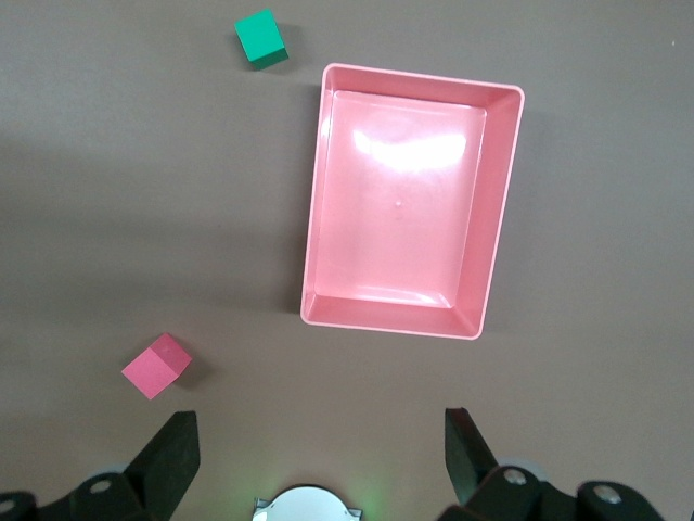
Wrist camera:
**Question:** Where along the depth axis is the point at <182, 145>, counting from the camera in centimetres? Round it. Format: JSON
**Answer:** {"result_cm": 60}

**Question:** Checking: how far is the point at <322, 460> from my camera right now in centimetres? Round it. Format: JSON
**Answer:** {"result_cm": 71}

**Question:** Report the depth value at the point at <354, 368>. Answer in centimetres. Round it. Format: JSON
**Answer:** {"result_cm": 67}

**Question:** How far off is the point at <365, 238> from whoever took this picture in centimetres? Round it. Format: JSON
**Answer:** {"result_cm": 63}

**Question:** Looking at this photo, what's the depth of the point at <162, 279> in centimetres? Round it. Format: JSON
**Answer:** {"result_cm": 64}

**Question:** please estimate depth for the point at <92, 28>
Answer in centimetres. Round it. Format: JSON
**Answer:** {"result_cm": 56}

**Question:** At what distance from the camera does the point at <386, 224> appear in centimetres? Round it. Format: JSON
**Answer:** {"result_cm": 62}

